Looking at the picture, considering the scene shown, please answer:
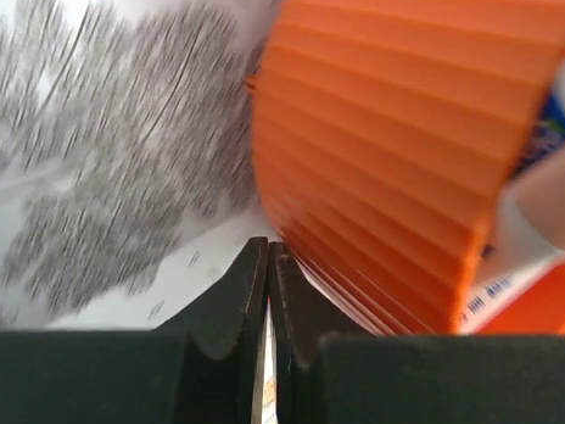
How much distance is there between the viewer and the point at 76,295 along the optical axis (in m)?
0.14

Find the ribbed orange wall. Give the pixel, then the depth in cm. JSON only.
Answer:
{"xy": [403, 78], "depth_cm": 8.3}

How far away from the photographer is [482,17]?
0.07 m

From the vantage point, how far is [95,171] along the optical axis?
0.13 m

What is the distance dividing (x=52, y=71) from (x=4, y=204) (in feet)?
0.12

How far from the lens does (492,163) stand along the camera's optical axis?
0.07m

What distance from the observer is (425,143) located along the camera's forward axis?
0.08 m

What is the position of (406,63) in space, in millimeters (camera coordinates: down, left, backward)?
(-26, -22, -82)

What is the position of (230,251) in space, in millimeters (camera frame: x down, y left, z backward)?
(14, 18, -170)

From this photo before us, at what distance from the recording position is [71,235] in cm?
13.0

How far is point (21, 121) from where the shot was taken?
10.9 cm

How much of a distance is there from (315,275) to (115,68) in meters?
0.07

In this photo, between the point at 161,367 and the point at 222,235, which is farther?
the point at 222,235

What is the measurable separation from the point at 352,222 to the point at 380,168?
0.55 inches

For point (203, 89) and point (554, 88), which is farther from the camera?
point (203, 89)

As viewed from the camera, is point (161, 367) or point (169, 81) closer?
point (161, 367)

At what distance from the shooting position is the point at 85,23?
10.9 centimetres

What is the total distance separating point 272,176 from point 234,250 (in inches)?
2.25
